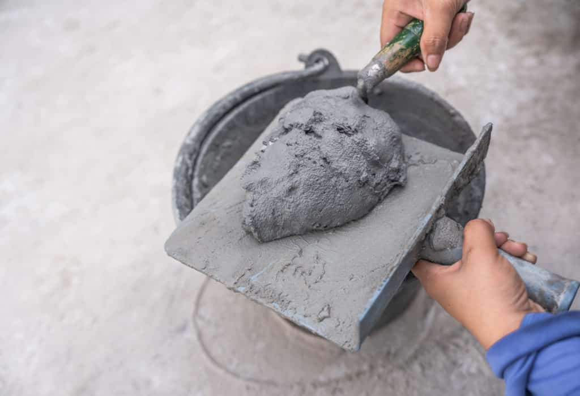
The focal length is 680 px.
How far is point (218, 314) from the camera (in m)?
0.751
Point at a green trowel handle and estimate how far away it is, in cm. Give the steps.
Pixel: (393, 56)
Endpoints: (358, 89), (466, 5)
Size in the image = sqrt((466 - 358)**2 + (89 - 5)**2) = 137 px
Actual size ~ 11.0 cm
Distance from the camera = focal length * actual size / size in the image = 680 * 11.0 / 137 = 54.6 cm
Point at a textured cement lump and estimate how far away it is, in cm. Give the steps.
Pixel: (322, 166)
Endpoints: (243, 224), (390, 117)
Size in the image = sqrt((390 - 243)**2 + (224 - 117)**2) = 182 px
Actual size ~ 14.3 cm
Distance from the camera = focal length * actual size / size in the image = 680 * 14.3 / 182 = 53.4 cm
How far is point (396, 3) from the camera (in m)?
0.567
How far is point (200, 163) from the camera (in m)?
0.628
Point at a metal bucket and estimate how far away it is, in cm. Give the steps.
Pixel: (288, 86)
Endpoints: (188, 132), (474, 140)
Size in the image = sqrt((474 - 188)**2 + (140 - 132)**2) = 286 px
Actual size ~ 27.5 cm
Distance from the camera = focal length * actual size / size in the image = 680 * 27.5 / 286 = 65.4 cm
